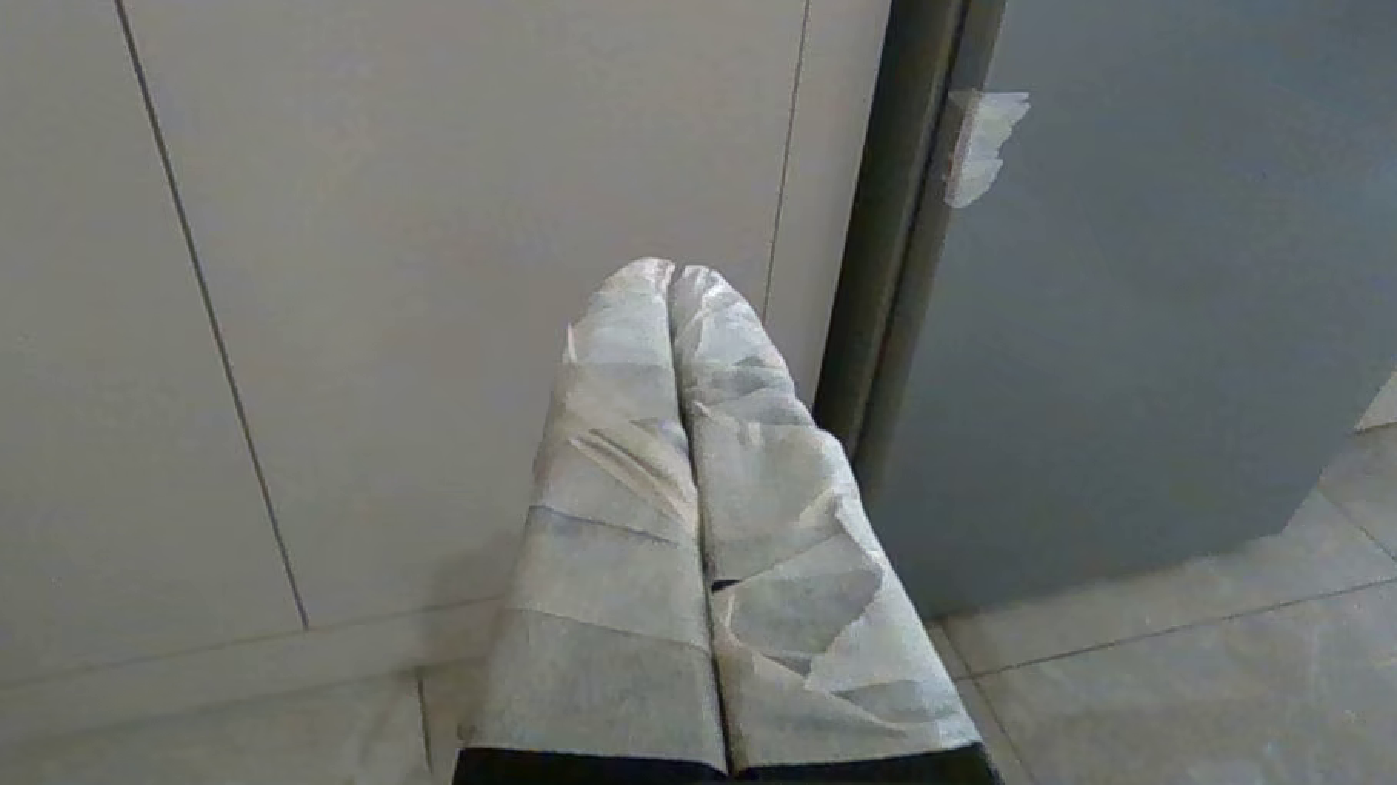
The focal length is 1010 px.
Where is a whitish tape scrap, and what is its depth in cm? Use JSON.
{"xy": [991, 108], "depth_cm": 69.8}
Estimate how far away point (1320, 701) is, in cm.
110.8
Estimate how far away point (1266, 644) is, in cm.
115.1
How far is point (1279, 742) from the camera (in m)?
1.076
